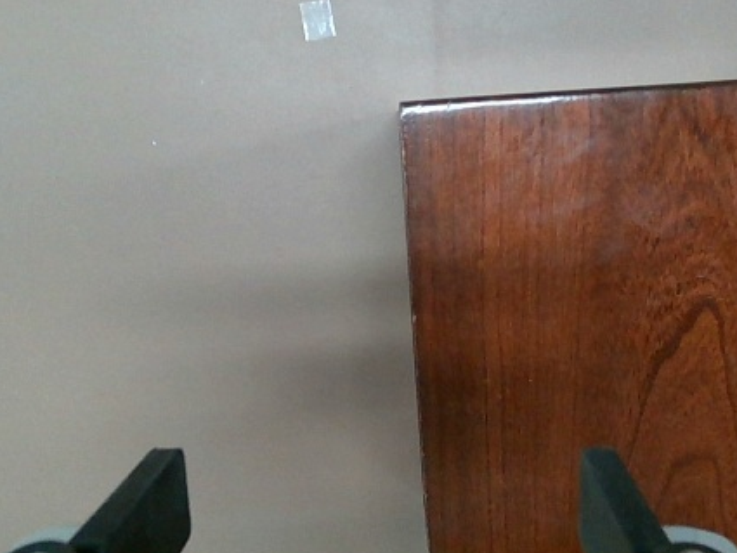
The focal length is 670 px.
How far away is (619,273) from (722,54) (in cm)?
28.7

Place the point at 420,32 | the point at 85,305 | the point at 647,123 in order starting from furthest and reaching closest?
the point at 85,305 → the point at 420,32 → the point at 647,123

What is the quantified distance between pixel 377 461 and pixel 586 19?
412 millimetres

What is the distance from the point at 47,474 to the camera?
2.016ft

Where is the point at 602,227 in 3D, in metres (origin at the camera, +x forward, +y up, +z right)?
(0.345, 0.025, 0.122)

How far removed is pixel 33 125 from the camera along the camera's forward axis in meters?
0.546

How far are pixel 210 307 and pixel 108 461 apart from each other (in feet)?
0.571

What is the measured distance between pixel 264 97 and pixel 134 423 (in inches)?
12.06

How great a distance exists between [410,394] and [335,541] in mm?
159

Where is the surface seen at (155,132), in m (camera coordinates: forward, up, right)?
(0.545, 0.117, -0.173)

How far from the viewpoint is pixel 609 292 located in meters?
0.353

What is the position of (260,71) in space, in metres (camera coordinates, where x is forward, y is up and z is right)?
(0.532, 0.163, -0.085)

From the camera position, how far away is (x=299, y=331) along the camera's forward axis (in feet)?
1.897

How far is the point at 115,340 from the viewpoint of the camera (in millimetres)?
585

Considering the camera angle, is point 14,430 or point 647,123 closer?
point 647,123

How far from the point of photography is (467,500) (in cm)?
38.2

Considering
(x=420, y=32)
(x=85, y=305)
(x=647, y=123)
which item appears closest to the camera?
(x=647, y=123)

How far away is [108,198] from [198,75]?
0.127m

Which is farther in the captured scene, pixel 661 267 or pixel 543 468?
pixel 543 468

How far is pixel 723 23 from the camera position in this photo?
0.515 m

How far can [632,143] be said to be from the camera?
335 millimetres

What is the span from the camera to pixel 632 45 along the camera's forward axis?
0.521m

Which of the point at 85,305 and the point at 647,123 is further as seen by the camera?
the point at 85,305
